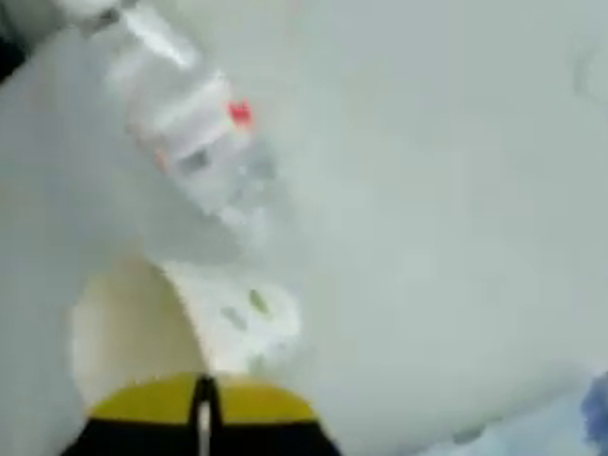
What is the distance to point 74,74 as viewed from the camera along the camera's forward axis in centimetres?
37.8

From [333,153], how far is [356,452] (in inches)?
6.82

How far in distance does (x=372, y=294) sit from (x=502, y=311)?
71mm

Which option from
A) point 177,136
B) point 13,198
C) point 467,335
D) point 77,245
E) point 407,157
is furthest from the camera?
point 13,198

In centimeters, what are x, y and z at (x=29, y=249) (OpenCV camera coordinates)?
(-21.3, 2.1, 29.5)

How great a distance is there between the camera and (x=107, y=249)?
0.278 m

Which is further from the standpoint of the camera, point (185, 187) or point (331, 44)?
point (331, 44)

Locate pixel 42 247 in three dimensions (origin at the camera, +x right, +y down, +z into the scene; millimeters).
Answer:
(-199, 19, 293)

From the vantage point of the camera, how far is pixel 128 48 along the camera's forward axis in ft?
0.467

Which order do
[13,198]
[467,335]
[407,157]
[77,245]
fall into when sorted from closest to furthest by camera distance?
[467,335] < [407,157] < [77,245] < [13,198]

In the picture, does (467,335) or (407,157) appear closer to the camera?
(467,335)

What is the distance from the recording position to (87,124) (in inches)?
13.30

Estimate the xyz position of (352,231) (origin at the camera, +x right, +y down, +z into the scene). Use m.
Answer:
(0.027, 0.002, 0.246)

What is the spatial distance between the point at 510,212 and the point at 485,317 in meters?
0.060

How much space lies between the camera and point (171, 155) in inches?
7.38

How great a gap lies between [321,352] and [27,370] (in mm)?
203

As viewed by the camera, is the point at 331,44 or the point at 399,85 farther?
the point at 331,44

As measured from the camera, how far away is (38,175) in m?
0.328

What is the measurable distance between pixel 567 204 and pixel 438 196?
81 mm

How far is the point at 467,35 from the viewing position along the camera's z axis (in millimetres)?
283

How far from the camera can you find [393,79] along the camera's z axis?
282 mm

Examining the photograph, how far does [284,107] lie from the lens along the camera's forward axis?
293 mm

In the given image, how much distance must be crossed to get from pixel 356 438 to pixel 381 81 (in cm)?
21.9
